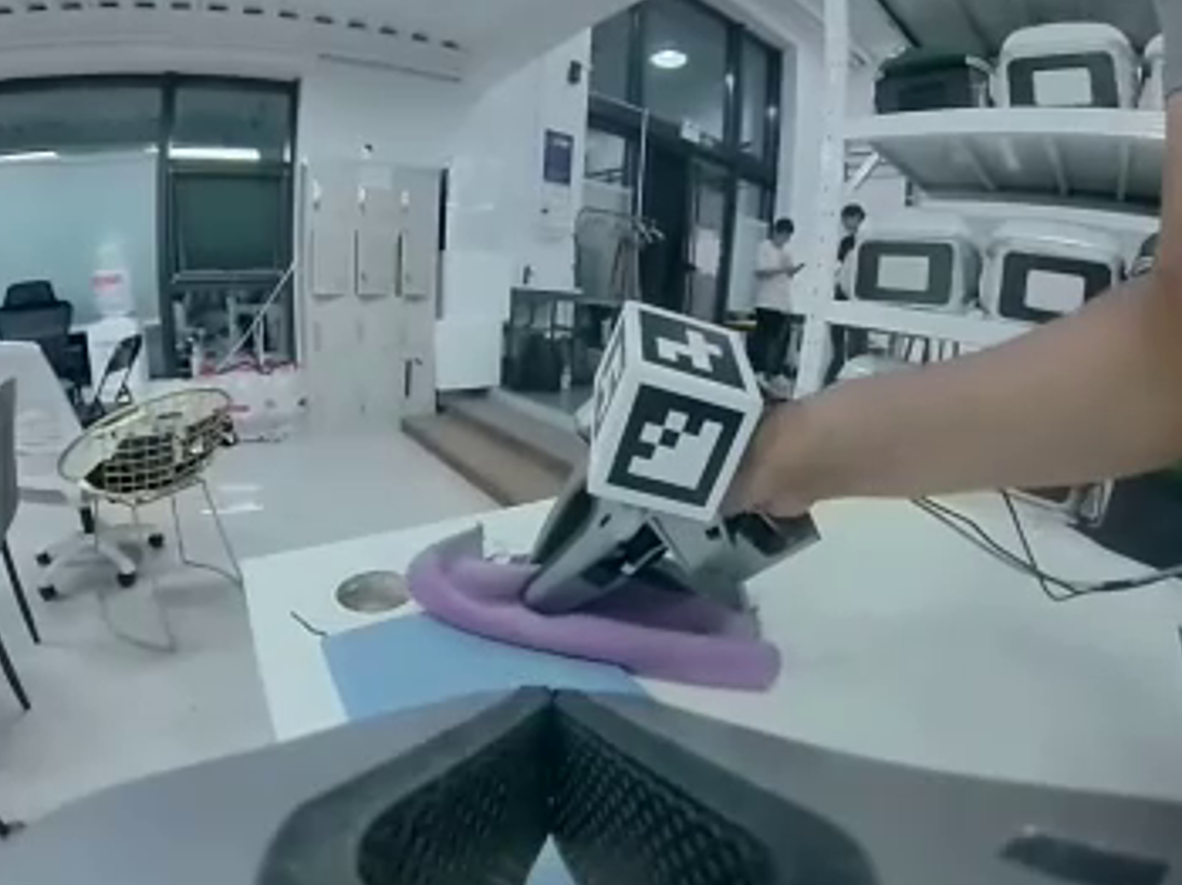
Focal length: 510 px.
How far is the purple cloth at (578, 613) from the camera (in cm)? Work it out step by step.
Real size ≈ 24.5 cm
Edges: (414, 565), (777, 672)
Size in the image = √((777 - 414)² + (672 - 565)²) = 378 px
Distance from the camera = focal length · real size / size in the image = 510 · 24.5 / 378 = 33.1 cm
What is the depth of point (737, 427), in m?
0.220
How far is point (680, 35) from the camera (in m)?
4.917
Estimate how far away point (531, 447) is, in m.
2.807
